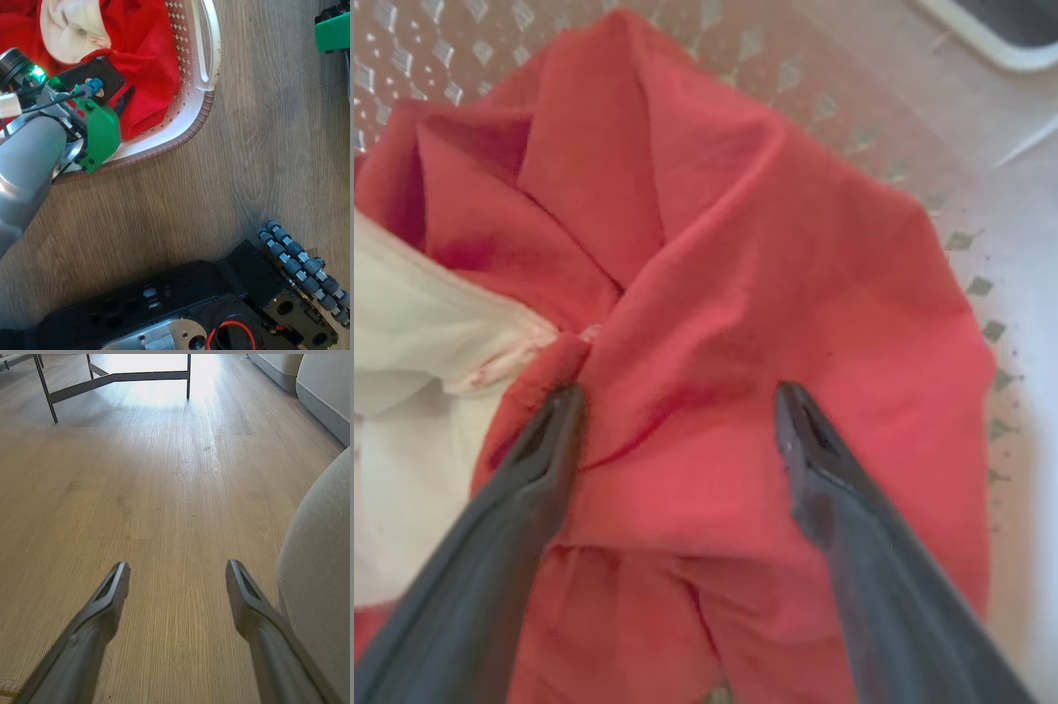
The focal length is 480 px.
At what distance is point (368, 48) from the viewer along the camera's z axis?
11.3 cm

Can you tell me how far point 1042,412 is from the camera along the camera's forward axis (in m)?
0.118

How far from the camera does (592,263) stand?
0.113m

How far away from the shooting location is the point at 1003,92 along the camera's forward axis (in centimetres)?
10.1

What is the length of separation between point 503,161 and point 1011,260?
5.09 inches

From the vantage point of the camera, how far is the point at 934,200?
12.6cm

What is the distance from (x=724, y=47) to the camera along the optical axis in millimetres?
122

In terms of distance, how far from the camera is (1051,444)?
114 mm

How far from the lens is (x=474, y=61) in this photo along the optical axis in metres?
0.132

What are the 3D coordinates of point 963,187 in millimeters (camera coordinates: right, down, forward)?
(65, -42, 120)

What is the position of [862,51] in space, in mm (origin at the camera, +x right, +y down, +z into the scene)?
(36, -70, 109)

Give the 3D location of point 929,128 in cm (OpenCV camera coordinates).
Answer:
(5.4, -5.5, 11.5)

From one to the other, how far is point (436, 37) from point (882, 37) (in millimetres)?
114

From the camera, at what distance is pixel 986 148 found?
0.111 m
